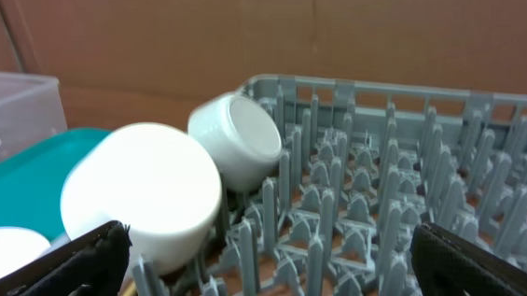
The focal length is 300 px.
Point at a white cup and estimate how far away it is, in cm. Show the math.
Pixel: (143, 183)
Opposite edges: (83, 159), (206, 233)
Size in the image = √((206 − 83)² + (233 − 159)²) = 144 px
Real size ≈ 10.5 cm
Distance = focal length × real size ÷ size in the image = 300 × 10.5 ÷ 144 = 21.9 cm
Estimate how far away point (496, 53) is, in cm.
49.4
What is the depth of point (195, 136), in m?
0.318
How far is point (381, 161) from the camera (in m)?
0.424
